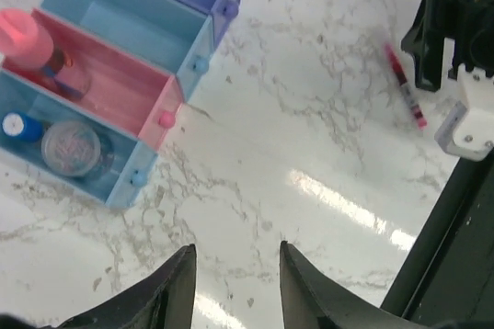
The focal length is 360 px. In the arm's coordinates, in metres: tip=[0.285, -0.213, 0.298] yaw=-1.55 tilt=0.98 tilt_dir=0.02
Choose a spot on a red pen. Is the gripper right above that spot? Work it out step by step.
Red pen: pixel (394, 61)
Where the gripper would land: (239, 247)
Gap right in the image ~ 0.195 m
Gap up in the image ~ 0.232 m
Image right, in the arm's axes = (cos(yaw), sin(yaw)) = (cos(-1.55), sin(-1.55)) = (0.021, -1.000)
Image up, in the arm's axes = (-sin(yaw), cos(yaw)) = (1.000, 0.021)
Move = gap right * image right + gap up * image up = 0.195 * (0.021, -1.000) + 0.232 * (1.000, 0.021) = (0.236, -0.190) m
New position = tip + move = (0.285, -0.213) + (0.236, -0.190) = (0.521, -0.403) m
Distance to move = sqrt(0.236**2 + (-0.190)**2) = 0.303 m
Lined up (within 0.02 m)? 0.303 >= 0.02, so no
